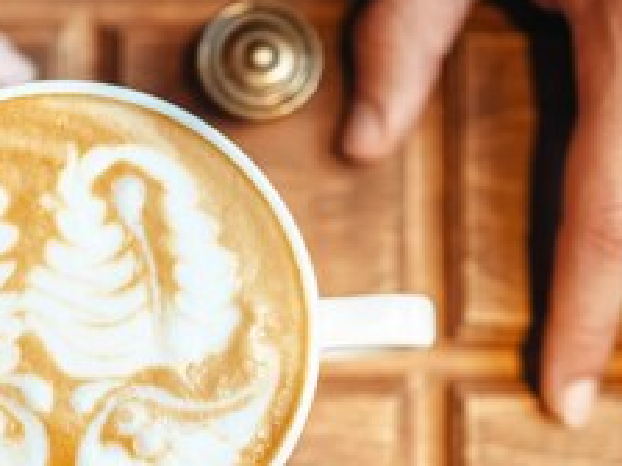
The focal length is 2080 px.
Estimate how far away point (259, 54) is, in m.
0.504
